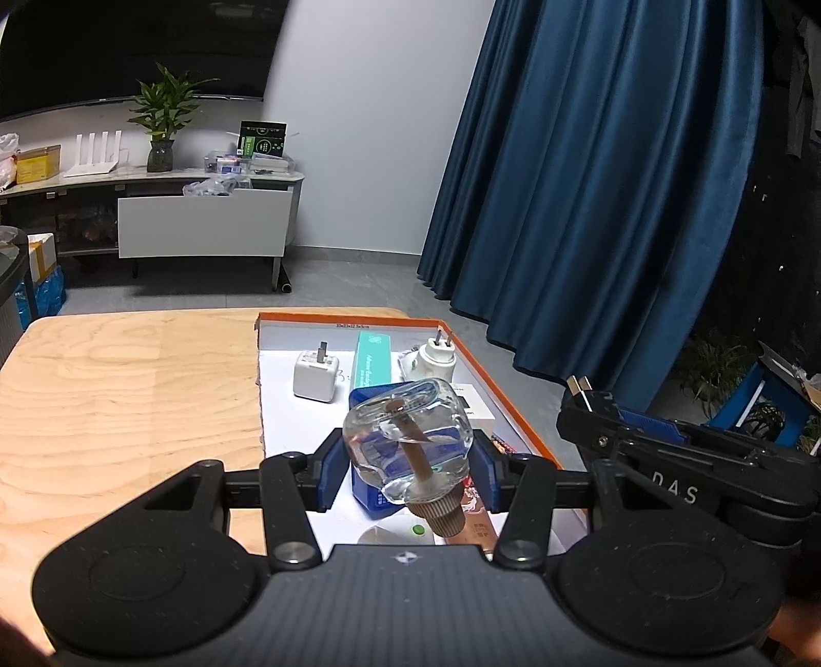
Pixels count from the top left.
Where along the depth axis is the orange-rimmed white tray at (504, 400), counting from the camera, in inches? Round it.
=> 15 in
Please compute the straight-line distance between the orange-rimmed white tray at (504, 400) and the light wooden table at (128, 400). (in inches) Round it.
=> 15 in
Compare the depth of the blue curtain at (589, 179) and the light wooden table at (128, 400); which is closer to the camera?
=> the light wooden table
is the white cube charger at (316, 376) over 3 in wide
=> nope
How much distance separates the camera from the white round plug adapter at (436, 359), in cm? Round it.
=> 38 cm
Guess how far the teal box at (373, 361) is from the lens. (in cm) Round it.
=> 33 cm
